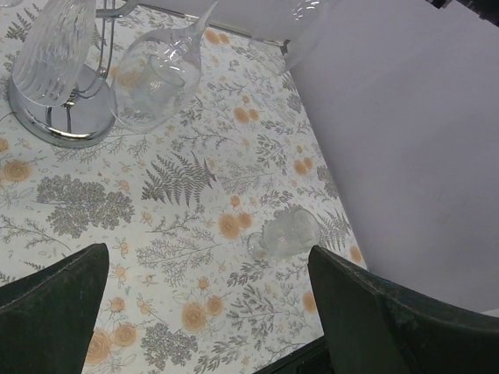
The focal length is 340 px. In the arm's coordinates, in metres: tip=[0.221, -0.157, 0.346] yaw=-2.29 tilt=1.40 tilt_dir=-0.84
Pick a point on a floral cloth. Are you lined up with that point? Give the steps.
Floral cloth: at (196, 315)
Going straight down, the gripper lands at: (44, 336)
Offset right in the picture ~ 0.200 m
Offset up in the picture ~ 0.048 m
Picture right, in the arm's axes = (cos(yaw), sin(yaw)) = (cos(-2.29), sin(-2.29)) = (-0.659, -0.752)
Picture up, in the arm's axes = (-sin(yaw), cos(yaw)) = (0.752, -0.659)
Move = offset right * picture right + offset up * picture up = 0.200 * (-0.659, -0.752) + 0.048 * (0.752, -0.659) = (-0.096, -0.182) m
New position = tip + move = (0.221, -0.157) + (-0.096, -0.182) = (0.125, -0.339) m
Length of the move = sqrt((-0.096)**2 + (-0.182)**2) = 0.206 m
Lined up (within 0.02 m)? 0.206 >= 0.02, so no
